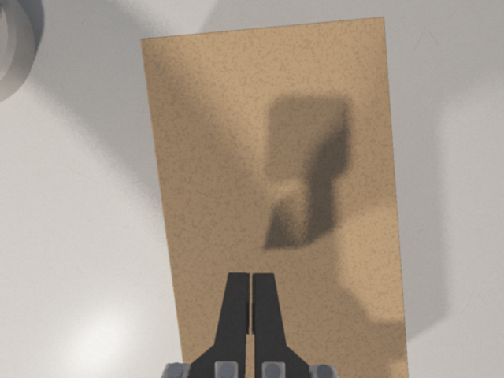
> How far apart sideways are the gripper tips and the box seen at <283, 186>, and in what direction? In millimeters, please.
right by 16 mm
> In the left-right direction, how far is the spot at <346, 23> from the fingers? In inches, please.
right by 1.9 in
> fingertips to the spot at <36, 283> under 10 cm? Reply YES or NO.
NO
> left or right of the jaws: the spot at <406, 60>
right
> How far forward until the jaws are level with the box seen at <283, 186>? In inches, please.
~1.5 in
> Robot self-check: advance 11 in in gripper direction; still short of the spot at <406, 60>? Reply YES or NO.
NO
